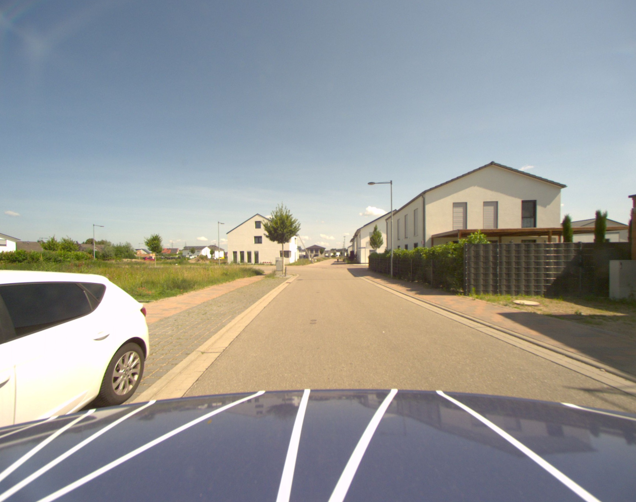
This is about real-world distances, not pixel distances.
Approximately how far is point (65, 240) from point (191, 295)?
2646 inches

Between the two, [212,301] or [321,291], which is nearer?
[212,301]

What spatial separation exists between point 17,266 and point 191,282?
24.6 metres

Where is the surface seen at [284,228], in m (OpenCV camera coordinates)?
(-3.17, -1.86, 21.69)

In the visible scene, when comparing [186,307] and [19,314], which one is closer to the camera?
[19,314]

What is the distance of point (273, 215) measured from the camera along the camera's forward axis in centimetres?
2217

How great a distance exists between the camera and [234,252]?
159 ft

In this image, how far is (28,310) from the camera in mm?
1884

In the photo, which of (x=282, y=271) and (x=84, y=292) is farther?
(x=282, y=271)

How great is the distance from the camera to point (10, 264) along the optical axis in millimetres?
24653

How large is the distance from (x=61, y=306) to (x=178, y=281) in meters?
10.8

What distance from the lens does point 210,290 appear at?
1256 cm

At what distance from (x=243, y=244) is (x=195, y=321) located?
141 feet

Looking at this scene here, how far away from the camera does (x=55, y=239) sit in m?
43.3

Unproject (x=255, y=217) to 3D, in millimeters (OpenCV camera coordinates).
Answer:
(-12344, -6193, 47878)

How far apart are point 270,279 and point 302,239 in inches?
1313

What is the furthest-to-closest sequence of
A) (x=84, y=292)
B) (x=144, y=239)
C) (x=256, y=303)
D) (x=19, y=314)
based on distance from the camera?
1. (x=144, y=239)
2. (x=256, y=303)
3. (x=84, y=292)
4. (x=19, y=314)

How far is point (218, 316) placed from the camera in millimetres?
7293

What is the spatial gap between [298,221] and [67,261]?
3067 centimetres

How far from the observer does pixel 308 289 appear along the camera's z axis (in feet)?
45.5

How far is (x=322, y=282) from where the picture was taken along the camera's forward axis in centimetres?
1760

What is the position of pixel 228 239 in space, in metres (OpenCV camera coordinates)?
(-17.65, -2.15, 48.26)

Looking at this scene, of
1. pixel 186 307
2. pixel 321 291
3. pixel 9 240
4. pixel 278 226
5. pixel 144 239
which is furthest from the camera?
pixel 9 240
